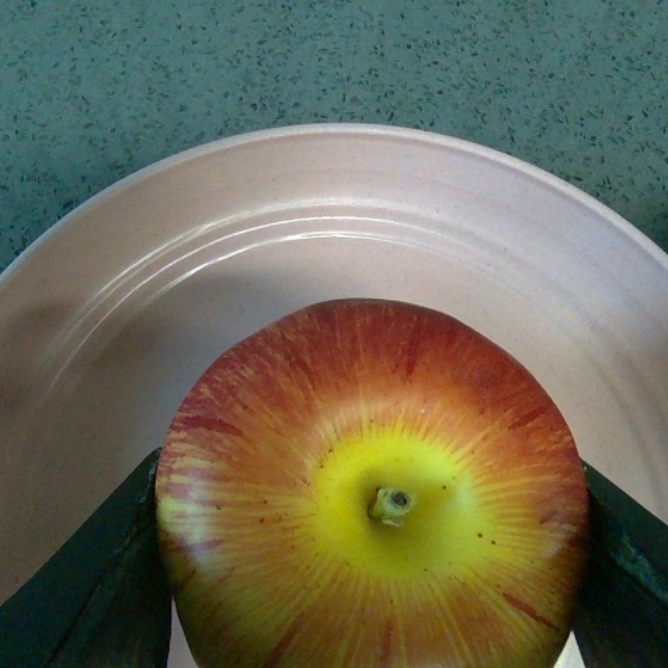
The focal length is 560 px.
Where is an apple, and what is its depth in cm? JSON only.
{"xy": [373, 486], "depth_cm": 7.8}
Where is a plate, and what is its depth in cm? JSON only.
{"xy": [62, 381], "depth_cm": 13.8}
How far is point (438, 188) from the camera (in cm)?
15.1
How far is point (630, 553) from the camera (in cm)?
7.1
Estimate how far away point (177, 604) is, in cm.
7.9
